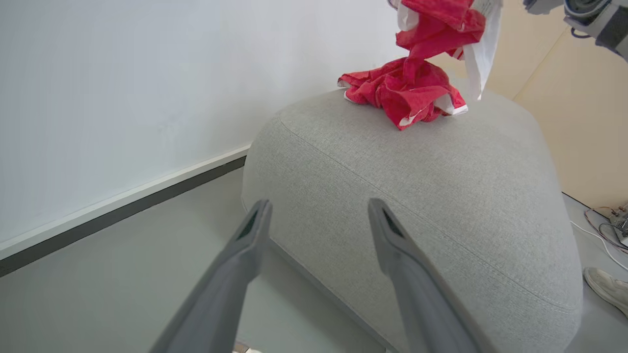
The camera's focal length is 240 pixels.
The grey seat located at (417, 186) — depth?
A: 0.075 meters
B: 0.334 meters
C: 0.158 meters

B

Depth reading at the spot at pixel (324, 125)?
A: 0.386 meters
B: 0.230 meters

A

How far back is the spot at pixel (545, 85) relative to the spot at pixel (390, 82), as seen by the camera?
A: 1.132 meters
B: 0.796 meters

B

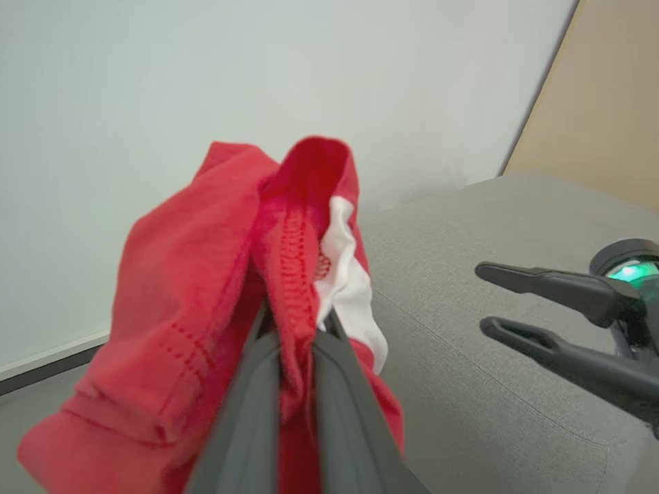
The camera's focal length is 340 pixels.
The seat located at (502, 392) — depth?
A: 0.432 meters
B: 3.525 meters
C: 0.870 meters
D: 1.751 meters

A

Depth reading at the spot at pixel (164, 130)?
A: 0.568 meters
B: 0.917 meters

A

How far back is the spot at pixel (509, 66) relative to the spot at pixel (243, 68), as seen by the camera?
A: 0.659 meters
B: 0.401 meters

A

